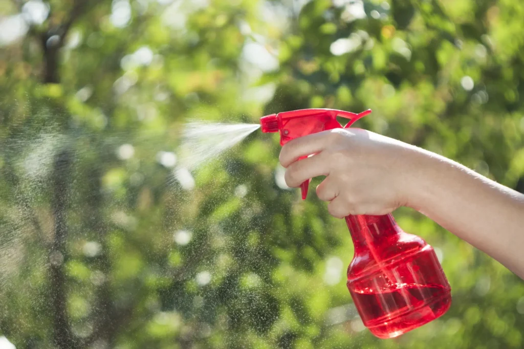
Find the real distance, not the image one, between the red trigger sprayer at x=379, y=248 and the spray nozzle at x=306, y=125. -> My estimate is 0.135 metres.
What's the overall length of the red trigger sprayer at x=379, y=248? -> I'd put the red trigger sprayer at x=379, y=248 at 0.229 metres.
